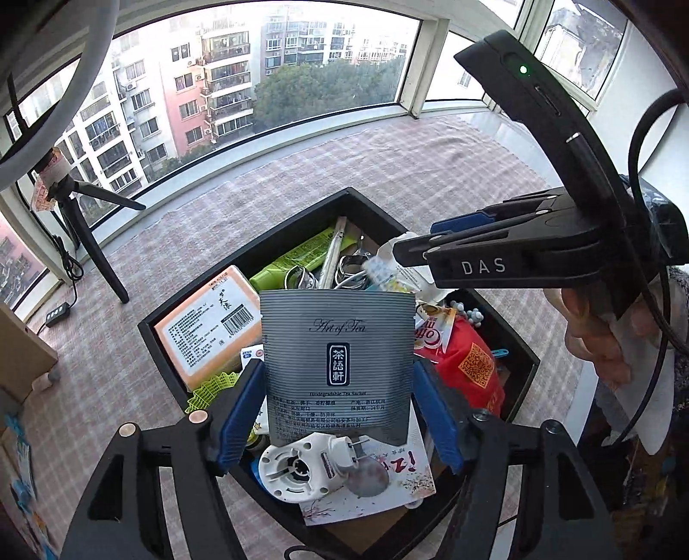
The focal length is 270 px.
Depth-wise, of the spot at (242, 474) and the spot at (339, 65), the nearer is the spot at (242, 474).
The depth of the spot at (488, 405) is 7.6 in.
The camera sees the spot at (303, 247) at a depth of 12.6 in.
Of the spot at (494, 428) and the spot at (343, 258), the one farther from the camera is the spot at (343, 258).
